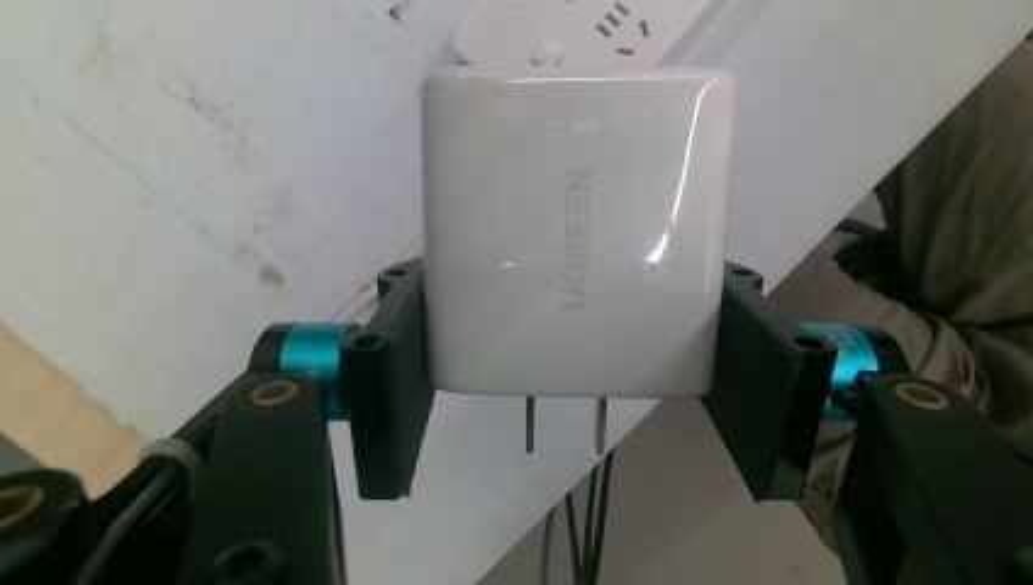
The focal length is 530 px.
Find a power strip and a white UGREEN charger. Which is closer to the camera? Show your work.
Power strip: pixel (578, 32), depth ≈ 25.1 cm
White UGREEN charger: pixel (576, 159), depth ≈ 8.9 cm
Compare the depths: 8.9 < 25.1
Closer to the camera: white UGREEN charger
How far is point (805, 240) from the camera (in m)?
0.29
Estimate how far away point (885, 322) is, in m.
0.43
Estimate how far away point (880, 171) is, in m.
0.28
